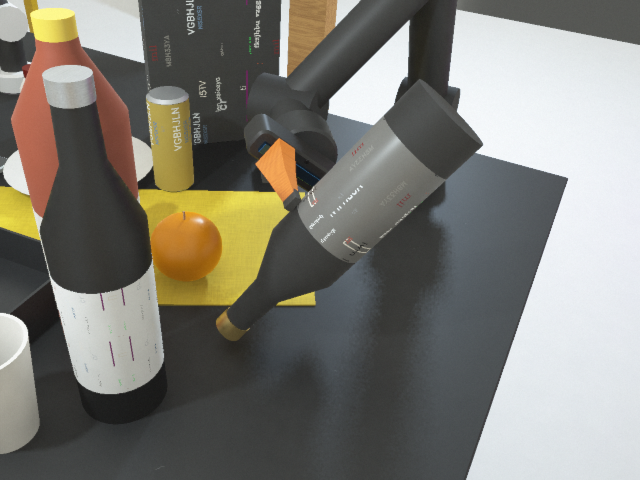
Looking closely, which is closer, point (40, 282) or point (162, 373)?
point (162, 373)

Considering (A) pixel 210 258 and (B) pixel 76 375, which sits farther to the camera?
(A) pixel 210 258

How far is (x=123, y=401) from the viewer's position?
1.699 ft

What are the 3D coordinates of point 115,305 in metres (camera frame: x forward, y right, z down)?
(0.457, -0.153, 0.049)

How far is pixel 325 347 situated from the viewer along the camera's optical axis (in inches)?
24.56

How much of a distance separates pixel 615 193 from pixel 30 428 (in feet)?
8.560

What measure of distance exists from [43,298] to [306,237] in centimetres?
27.8

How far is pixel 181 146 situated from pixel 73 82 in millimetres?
424

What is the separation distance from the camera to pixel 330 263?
53.4cm

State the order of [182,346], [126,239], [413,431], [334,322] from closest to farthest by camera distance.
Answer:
[126,239] → [413,431] → [182,346] → [334,322]

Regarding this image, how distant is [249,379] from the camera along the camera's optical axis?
583mm

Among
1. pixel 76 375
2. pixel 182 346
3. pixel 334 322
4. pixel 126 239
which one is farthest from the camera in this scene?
pixel 334 322

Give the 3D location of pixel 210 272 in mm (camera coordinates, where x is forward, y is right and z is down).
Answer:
(682, -122, 36)

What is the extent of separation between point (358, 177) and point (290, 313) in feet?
0.703

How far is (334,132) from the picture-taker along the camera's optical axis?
3.360 feet

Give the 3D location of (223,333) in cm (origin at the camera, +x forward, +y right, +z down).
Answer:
(60.1, -9.5, 9.2)

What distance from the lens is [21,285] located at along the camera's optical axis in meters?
0.662

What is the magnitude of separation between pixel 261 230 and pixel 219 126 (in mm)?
252

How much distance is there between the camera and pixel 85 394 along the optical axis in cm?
52.0

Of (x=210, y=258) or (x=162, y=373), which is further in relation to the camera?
(x=210, y=258)

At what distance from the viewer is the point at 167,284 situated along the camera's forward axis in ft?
2.242

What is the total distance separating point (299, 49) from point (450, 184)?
169.2 cm

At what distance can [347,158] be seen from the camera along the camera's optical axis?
51.9 cm
